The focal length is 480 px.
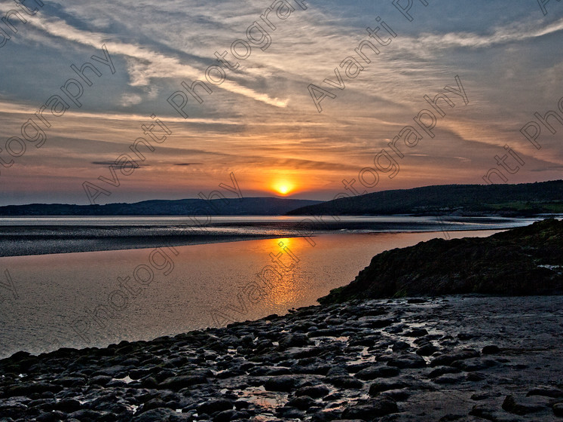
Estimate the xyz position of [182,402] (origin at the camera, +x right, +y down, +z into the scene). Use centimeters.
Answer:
(-189, 368, 912)

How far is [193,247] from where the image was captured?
51.4 m

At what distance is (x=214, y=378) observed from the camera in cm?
1071

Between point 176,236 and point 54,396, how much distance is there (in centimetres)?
5997

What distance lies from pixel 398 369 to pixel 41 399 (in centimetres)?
736

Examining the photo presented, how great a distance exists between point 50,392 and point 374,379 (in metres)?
6.86

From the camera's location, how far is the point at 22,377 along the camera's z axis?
1173 centimetres

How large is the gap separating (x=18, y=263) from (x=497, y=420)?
1504 inches

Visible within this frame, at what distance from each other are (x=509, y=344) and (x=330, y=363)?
13.7ft

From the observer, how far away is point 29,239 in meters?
62.8

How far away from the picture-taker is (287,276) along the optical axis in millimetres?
30710

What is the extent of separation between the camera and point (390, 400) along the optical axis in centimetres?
786

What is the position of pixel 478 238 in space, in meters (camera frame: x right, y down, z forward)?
(9.53, 1.34, 23.22)

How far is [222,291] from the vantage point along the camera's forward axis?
24.9m

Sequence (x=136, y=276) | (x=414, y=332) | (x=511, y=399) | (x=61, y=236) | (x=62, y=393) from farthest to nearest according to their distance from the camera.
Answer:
(x=61, y=236), (x=136, y=276), (x=414, y=332), (x=62, y=393), (x=511, y=399)

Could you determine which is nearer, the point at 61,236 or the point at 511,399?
the point at 511,399

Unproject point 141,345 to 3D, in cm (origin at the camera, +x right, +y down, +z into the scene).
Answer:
(-431, 414, 1459)

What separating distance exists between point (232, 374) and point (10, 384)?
5.17 meters

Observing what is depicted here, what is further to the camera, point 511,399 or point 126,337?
point 126,337

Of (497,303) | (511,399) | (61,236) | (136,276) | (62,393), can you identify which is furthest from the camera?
(61,236)

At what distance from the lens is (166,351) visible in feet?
44.5

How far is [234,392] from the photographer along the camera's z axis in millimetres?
9713

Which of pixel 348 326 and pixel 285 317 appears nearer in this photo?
pixel 348 326
